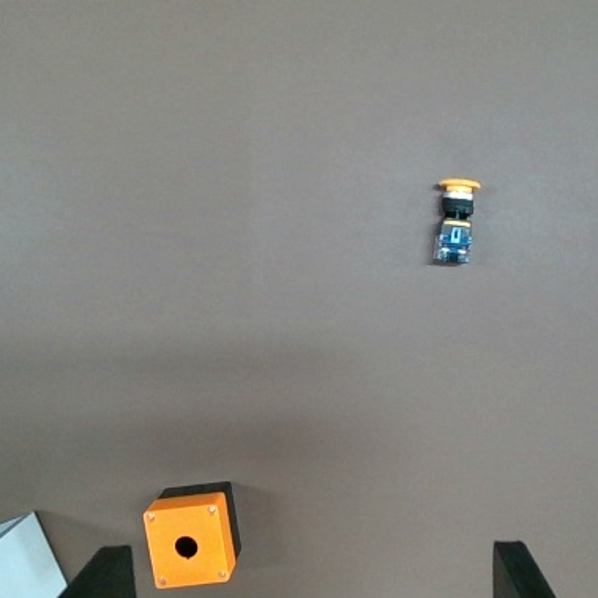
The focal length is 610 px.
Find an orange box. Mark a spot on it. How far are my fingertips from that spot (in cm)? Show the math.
Where the fingertips would meet: at (313, 554), depth ~ 16.4 cm
Orange box: at (194, 543), depth ~ 58.8 cm
Ahead = object depth - fingertip depth = 58.8 - 16.4 = 42.4 cm
Right of the fingertips ~ -14.3 cm
Down from the fingertips ~ 14.5 cm
Distance = sqrt(ahead**2 + right**2 + down**2) = sqrt(42.4**2 + (-14.3)**2 + 14.5**2) = 47.0 cm
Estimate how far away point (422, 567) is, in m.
0.641
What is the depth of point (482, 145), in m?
0.591
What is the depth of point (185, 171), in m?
0.599
